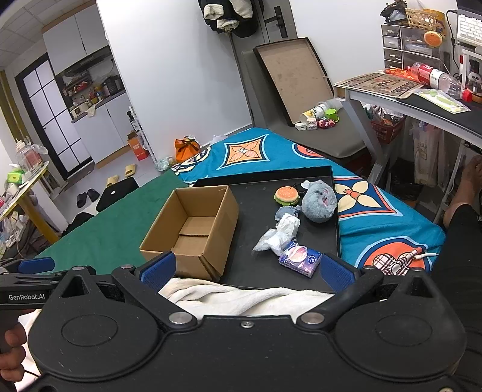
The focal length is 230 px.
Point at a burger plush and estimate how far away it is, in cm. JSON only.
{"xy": [286, 195], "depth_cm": 54.2}
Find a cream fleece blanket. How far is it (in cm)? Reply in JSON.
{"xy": [241, 296], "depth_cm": 36.0}
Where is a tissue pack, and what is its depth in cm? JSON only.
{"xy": [299, 258], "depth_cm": 41.5}
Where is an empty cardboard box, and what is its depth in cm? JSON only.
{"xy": [192, 229], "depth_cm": 56.8}
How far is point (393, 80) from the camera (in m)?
0.493
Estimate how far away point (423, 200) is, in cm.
73.4
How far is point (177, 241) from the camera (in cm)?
54.9
